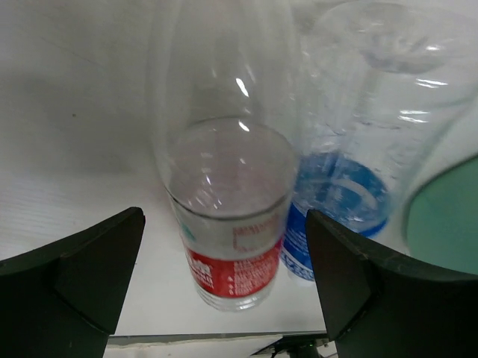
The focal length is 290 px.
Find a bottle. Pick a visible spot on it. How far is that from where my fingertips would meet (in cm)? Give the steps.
Where the fingertips would meet: pixel (222, 214), depth ≈ 14.9 cm
Bottle: pixel (222, 63), depth ≈ 13.5 cm
Ahead = object depth - fingertip depth = 13.5 - 14.9 = -1.4 cm
Right of the fingertips ≈ 0.1 cm
Down from the fingertips ≈ -7.1 cm
Straight-line distance = √(ahead² + right² + down²) = √((-1.4)² + 0.1² + (-7.1)²) = 7.2 cm
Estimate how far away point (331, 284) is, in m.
0.111
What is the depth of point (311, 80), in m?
0.152
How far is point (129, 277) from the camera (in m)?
0.132
